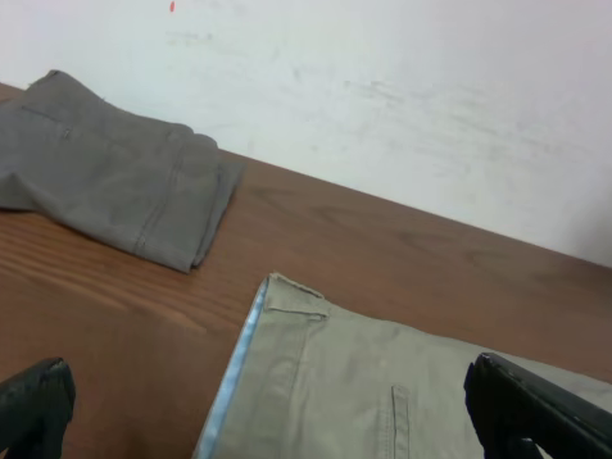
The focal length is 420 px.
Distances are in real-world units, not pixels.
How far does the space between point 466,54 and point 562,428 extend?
0.54 m

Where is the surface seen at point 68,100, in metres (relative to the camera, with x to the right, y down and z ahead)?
(-0.278, -0.151, 0.463)

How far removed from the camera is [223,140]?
59.2 cm

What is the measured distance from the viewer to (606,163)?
59.5cm

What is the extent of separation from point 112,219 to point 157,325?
0.365 feet

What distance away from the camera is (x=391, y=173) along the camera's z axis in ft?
2.00

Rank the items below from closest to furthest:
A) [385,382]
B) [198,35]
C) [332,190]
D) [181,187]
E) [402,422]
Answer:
[402,422], [385,382], [181,187], [198,35], [332,190]

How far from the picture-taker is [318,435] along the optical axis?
266 millimetres

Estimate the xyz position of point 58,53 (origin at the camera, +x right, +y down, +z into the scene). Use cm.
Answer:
(-33.7, -24.0, 53.6)

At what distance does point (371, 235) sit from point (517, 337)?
190 mm

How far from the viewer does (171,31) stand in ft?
1.71

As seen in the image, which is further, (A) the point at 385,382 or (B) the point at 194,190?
(B) the point at 194,190

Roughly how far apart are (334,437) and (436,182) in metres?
0.43

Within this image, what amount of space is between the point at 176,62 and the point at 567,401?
572 mm

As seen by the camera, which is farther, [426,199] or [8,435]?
[426,199]

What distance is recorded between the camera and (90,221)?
0.34m

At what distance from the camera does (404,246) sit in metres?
0.53

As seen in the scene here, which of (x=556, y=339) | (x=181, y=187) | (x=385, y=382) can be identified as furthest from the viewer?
(x=556, y=339)

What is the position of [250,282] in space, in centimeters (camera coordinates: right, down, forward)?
(-5.1, 4.8, 37.7)

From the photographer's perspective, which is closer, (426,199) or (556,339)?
(556,339)

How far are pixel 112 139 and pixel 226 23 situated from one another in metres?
0.20

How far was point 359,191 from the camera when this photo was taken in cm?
62.3

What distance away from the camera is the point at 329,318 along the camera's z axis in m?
0.36
